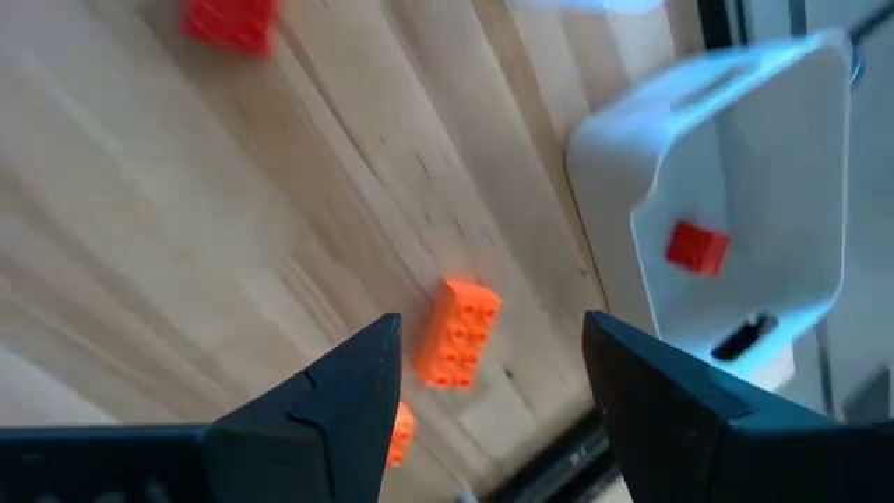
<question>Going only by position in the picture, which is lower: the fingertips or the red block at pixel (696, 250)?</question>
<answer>the fingertips</answer>
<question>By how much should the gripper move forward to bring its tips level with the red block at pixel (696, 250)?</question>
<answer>22.3cm</answer>
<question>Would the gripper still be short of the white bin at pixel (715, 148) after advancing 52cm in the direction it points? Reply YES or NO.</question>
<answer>NO</answer>
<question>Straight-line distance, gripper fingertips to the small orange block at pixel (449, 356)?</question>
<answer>16.9cm</answer>
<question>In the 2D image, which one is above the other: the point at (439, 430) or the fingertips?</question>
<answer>the fingertips</answer>
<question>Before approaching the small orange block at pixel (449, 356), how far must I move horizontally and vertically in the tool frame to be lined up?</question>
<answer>1.5cm left and 9.8cm down</answer>
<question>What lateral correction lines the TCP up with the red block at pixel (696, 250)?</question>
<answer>16.9cm right</answer>
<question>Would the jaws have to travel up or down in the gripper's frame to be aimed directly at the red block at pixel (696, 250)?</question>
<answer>down</answer>
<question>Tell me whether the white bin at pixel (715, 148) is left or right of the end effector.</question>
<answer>right</answer>
